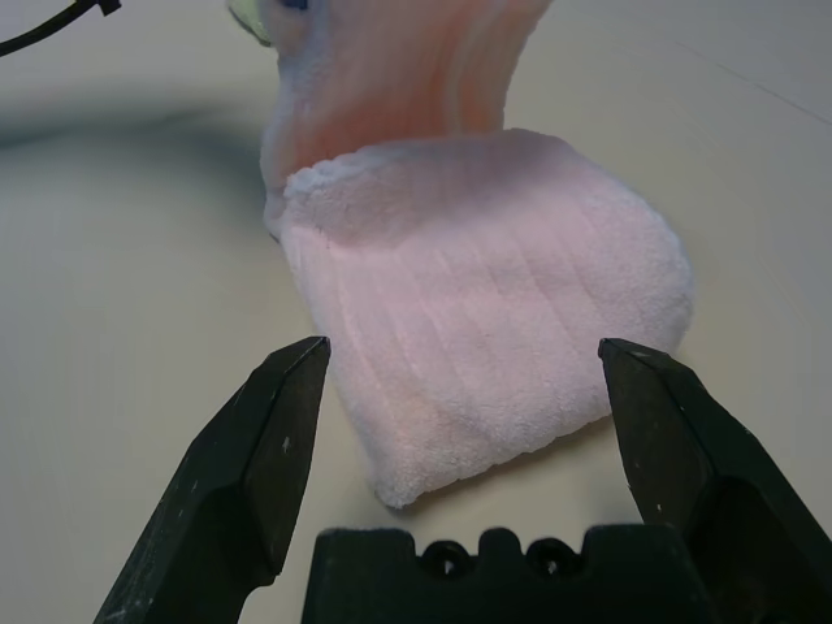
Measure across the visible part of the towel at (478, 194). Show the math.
True size ≈ 13.1 cm
Edge pixels: (293, 269), (579, 154)
Size in the image = √((579 - 293)² + (269 - 154)²) = 308 px
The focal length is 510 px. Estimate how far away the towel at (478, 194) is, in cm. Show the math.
Depth = focal length × true size / size in the image = 510 × 13.1 / 308 = 21.7 cm
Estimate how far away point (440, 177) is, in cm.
21.7
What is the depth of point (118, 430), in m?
0.163
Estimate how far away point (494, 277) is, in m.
0.196
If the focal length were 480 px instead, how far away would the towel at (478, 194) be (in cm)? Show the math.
Depth = focal length × true size / size in the image = 480 × 13.1 / 308 = 20.4 cm
